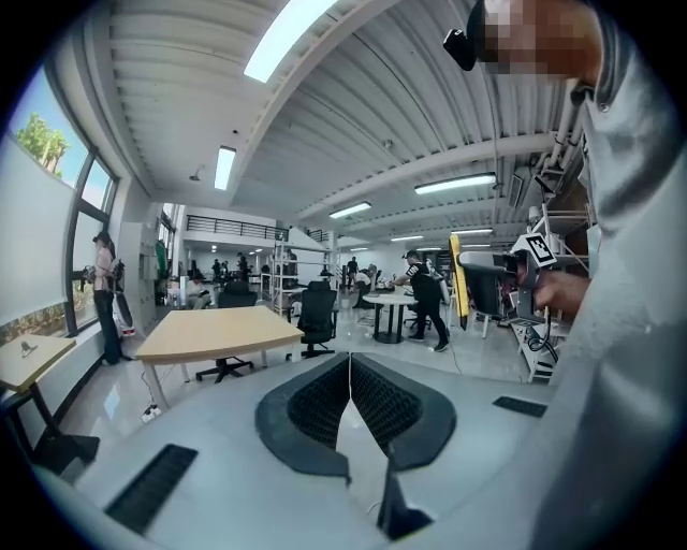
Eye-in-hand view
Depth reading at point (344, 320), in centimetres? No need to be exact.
387
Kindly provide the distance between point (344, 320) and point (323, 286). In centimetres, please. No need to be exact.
176
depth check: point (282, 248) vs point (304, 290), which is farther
point (282, 248)
